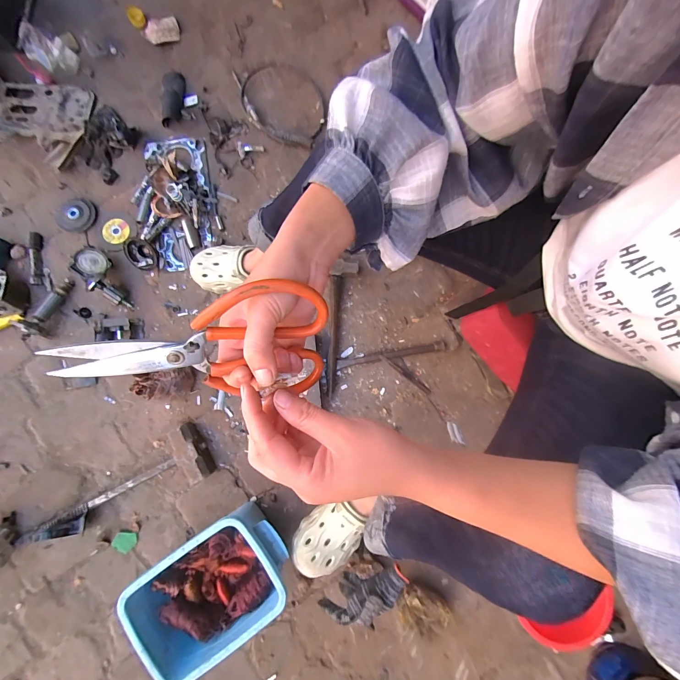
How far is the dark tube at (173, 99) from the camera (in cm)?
81.2
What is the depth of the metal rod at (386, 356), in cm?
80.4
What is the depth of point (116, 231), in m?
0.79
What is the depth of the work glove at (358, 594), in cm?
59.9
